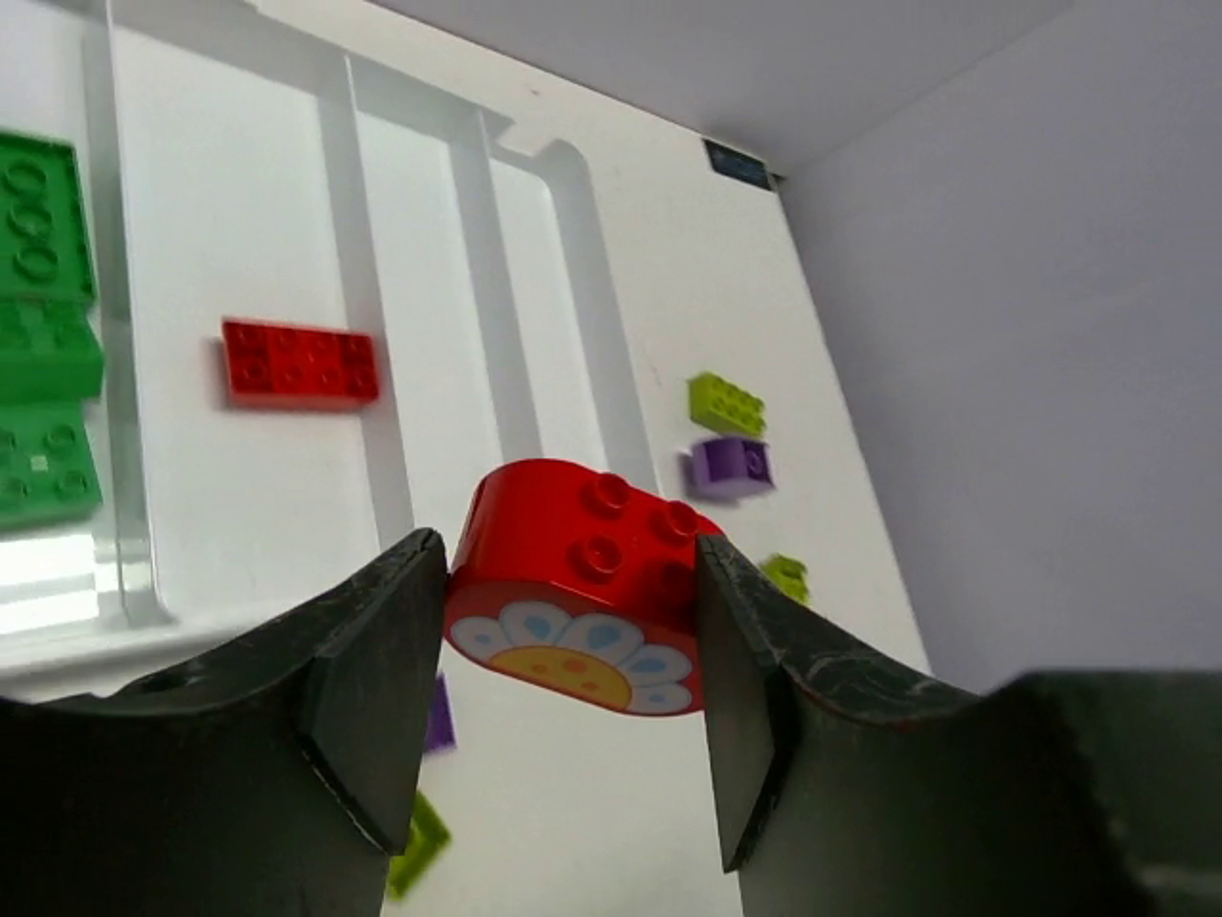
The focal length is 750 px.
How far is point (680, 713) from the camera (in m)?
0.150
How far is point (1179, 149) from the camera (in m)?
0.578
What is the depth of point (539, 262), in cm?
46.3
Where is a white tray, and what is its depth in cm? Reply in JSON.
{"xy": [277, 176], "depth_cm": 34.9}
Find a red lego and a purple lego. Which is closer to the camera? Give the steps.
Red lego: at (569, 600), depth ≈ 12.7 cm
Purple lego: at (732, 469), depth ≈ 48.4 cm
Comparison: 12.7 < 48.4
Closer to the camera: red lego
